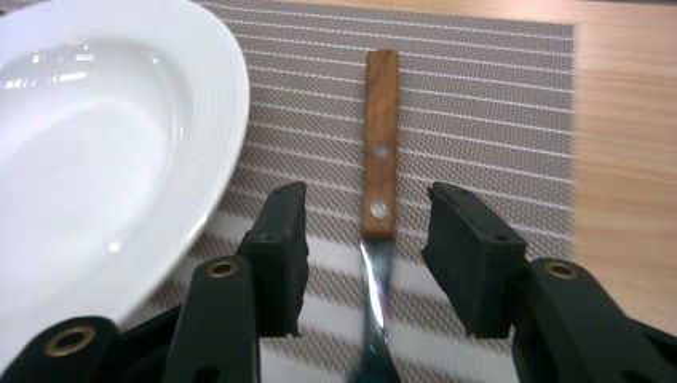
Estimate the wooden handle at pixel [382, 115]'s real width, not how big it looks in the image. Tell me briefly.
It's about 0.013 m across.
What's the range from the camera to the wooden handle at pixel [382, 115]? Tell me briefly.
0.158 m or so.
